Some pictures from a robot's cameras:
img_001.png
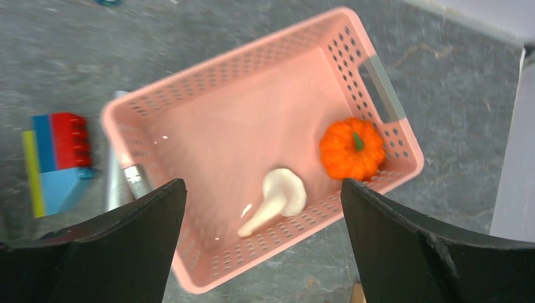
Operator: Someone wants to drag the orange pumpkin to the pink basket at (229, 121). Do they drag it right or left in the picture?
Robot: left
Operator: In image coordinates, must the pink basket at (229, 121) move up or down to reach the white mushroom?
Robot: down
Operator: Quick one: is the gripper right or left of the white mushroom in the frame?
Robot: left
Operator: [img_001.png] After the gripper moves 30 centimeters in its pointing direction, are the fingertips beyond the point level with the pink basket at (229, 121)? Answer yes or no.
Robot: yes
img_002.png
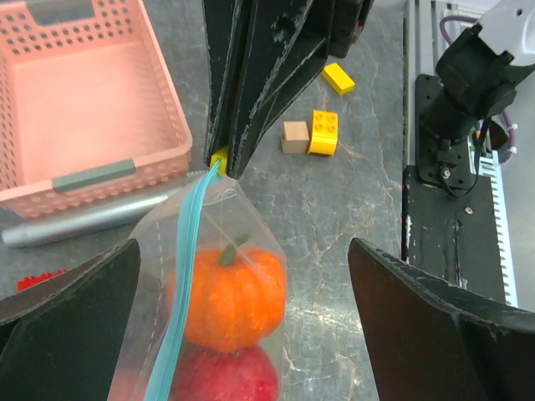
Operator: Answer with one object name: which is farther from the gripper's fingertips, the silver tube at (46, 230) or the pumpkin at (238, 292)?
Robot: the silver tube
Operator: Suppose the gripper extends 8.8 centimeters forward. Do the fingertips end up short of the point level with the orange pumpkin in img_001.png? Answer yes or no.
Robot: yes
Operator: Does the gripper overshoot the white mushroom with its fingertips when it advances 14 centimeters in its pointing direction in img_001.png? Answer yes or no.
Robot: yes
